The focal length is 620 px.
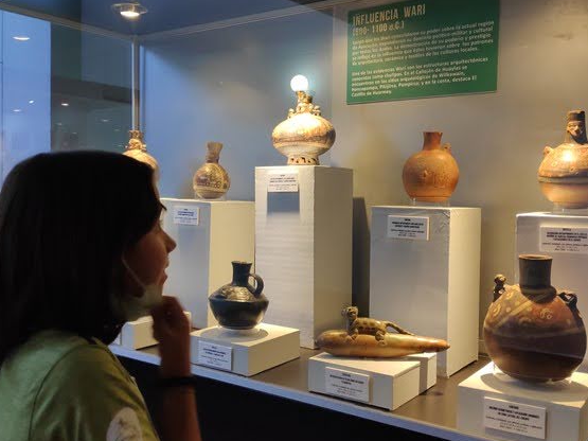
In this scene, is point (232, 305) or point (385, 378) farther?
point (232, 305)

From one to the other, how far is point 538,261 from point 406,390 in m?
0.44

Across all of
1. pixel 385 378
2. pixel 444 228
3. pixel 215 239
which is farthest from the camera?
pixel 215 239

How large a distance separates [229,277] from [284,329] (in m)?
0.31

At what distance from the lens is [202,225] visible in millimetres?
2044

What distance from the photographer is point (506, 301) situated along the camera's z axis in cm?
132

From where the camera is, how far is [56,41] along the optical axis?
230 centimetres

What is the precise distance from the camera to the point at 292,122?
1.98 meters

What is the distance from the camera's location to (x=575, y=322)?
128 centimetres

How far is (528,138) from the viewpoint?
176cm

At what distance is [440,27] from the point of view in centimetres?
188

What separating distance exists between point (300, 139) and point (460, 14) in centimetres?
61

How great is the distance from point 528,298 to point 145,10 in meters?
1.62

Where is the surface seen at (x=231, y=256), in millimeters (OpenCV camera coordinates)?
(-211, 120, 2093)

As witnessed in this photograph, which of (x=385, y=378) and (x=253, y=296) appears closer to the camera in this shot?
(x=385, y=378)

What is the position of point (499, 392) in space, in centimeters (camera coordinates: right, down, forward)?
(42, 35, 126)

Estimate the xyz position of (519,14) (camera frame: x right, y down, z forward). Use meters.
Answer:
(0.65, -0.60, 1.76)

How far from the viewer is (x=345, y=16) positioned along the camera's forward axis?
6.75 feet

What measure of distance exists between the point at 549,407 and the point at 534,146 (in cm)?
82

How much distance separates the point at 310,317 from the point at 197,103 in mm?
989

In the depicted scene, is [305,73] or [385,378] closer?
[385,378]

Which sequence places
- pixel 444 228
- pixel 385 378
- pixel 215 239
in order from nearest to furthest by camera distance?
pixel 385 378, pixel 444 228, pixel 215 239

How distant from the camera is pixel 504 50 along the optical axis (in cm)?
179
